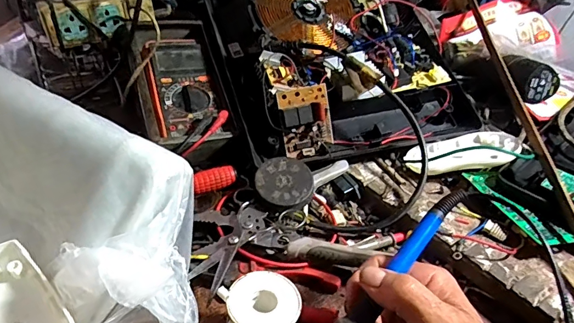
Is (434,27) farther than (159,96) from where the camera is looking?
Yes

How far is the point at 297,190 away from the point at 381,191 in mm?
99

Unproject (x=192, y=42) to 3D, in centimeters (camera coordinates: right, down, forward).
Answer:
(-12.7, -16.1, 56.2)

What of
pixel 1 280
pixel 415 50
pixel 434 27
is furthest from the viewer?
pixel 434 27

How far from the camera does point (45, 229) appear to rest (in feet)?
1.007

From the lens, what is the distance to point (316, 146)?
1.551 feet

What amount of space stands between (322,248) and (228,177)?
5.08 inches

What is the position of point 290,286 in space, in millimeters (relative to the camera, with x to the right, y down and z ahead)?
(3, 91, 304)

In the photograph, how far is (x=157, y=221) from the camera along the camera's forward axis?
0.285m

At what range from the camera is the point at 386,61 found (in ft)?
1.697

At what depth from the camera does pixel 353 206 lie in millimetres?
454

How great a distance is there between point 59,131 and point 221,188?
16.7 centimetres

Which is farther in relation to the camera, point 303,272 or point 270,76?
point 270,76

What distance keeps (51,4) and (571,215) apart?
599 millimetres

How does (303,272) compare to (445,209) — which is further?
(303,272)

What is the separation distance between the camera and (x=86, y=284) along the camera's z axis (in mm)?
256

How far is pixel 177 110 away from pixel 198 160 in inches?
2.62

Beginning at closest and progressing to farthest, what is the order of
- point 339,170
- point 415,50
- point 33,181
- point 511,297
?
point 33,181 → point 511,297 → point 339,170 → point 415,50

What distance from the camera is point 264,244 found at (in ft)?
1.223

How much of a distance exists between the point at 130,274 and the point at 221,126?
0.246m

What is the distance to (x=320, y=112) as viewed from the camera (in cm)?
45.6

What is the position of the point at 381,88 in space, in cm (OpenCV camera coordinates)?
(10.4, -8.1, 45.7)

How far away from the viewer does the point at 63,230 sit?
0.975 feet
